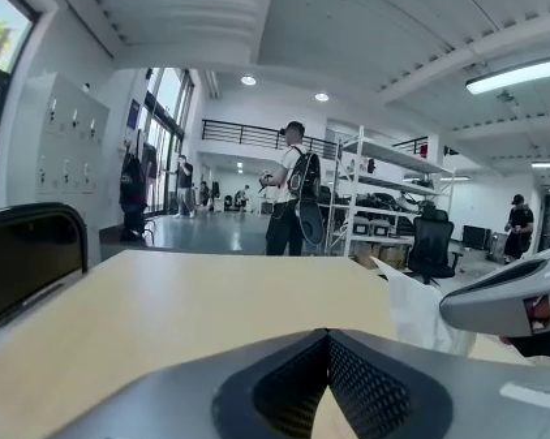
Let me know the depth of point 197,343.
303 mm
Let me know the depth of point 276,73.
2235 mm
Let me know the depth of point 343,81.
2365 mm
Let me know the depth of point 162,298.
433 mm
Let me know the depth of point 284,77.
2294 mm
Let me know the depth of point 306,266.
736 mm
